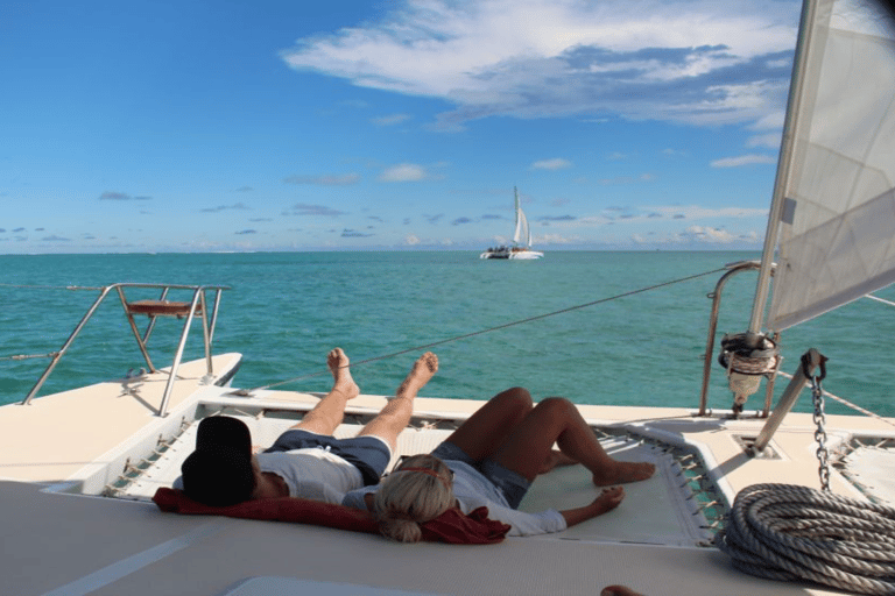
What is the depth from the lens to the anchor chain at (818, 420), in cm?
197.2
